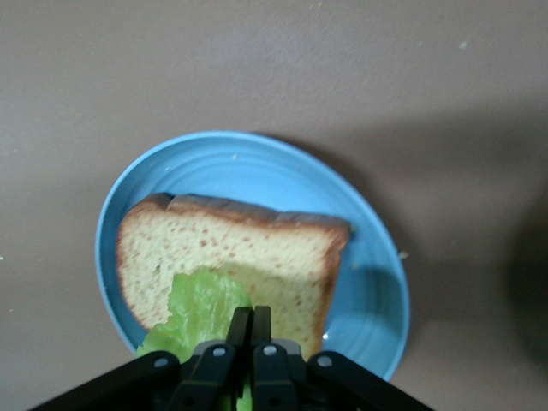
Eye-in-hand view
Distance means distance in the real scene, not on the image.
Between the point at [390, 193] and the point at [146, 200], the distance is 16 centimeters.
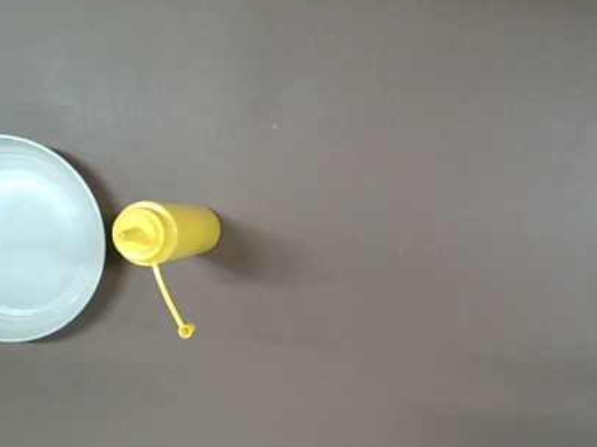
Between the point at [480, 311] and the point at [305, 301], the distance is 17 centimeters.
